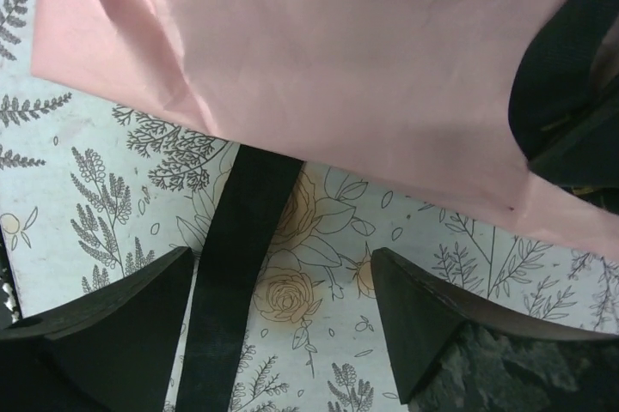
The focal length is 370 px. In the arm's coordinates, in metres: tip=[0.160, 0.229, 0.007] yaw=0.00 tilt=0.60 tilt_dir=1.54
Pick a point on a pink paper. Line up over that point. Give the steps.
Pink paper: pixel (359, 86)
Going straight down, the gripper lands at: (281, 251)
Offset right in the picture ≈ 0.027 m
Offset up in the picture ≈ 0.065 m
Picture right, in the arm's axes = (cos(yaw), sin(yaw)) = (cos(0.00), sin(0.00)) = (1.000, 0.000)
Picture up, in the arm's axes = (-sin(yaw), cos(yaw)) = (0.000, 1.000)
Move = offset right × picture right + offset up × picture up = 0.027 × (1.000, 0.000) + 0.065 × (0.000, 1.000) = (0.027, 0.065) m
Target = tip + move = (0.160, 0.229) + (0.027, 0.065) = (0.187, 0.294) m
Length of the move = √(0.027² + 0.065²) = 0.070 m
Lined up already (within 0.02 m)? 0.070 ≥ 0.02, so no
